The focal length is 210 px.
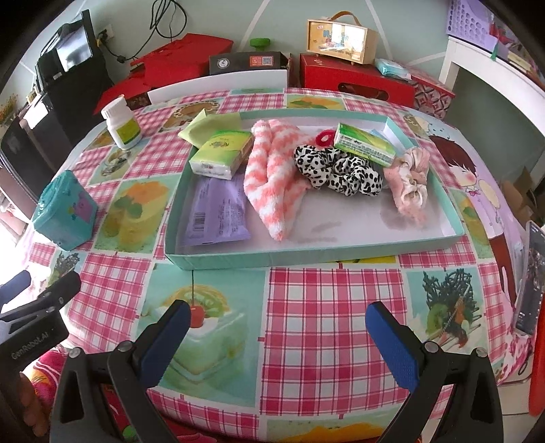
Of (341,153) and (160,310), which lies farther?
(341,153)

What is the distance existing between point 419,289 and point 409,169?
0.420ft

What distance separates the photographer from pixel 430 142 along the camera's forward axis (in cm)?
28.5

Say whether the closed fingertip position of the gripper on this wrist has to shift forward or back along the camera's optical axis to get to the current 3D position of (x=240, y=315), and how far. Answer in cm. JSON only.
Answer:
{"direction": "forward", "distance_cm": 2.9}

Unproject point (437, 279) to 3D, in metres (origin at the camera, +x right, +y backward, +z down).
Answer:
(0.164, -0.163, 0.040)

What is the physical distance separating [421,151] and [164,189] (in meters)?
0.32

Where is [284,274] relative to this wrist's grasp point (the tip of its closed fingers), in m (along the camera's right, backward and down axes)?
(0.006, -0.046, -0.008)

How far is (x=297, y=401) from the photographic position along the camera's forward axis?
0.393 ft

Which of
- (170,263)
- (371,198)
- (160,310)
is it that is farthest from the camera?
(371,198)

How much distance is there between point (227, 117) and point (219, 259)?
20.0 centimetres

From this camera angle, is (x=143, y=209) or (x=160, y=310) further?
(x=143, y=209)

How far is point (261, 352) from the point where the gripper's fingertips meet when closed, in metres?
0.05

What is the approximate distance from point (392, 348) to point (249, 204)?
0.565 ft

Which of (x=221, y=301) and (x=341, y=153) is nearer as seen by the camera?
(x=221, y=301)

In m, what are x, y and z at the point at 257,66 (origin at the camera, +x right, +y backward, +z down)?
(-0.048, -0.387, -0.431)

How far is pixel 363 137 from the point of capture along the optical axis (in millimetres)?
177

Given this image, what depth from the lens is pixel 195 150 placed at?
0.751ft

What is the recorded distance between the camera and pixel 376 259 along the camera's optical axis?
17.8 cm

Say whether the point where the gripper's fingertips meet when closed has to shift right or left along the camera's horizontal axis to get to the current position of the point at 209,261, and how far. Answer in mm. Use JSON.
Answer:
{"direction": "left", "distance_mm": 54}

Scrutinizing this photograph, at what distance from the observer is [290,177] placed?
0.18 meters

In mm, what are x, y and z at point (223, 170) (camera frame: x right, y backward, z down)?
(-51, -193, -68)

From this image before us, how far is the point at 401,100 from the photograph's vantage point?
41.9cm

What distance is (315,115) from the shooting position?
0.898 feet

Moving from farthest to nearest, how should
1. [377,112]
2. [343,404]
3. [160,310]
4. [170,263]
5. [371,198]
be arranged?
[377,112] → [371,198] → [170,263] → [160,310] → [343,404]

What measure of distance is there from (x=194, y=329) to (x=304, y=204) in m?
0.15

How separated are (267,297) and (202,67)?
22.47 inches

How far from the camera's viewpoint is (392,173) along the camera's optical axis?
0.18 metres
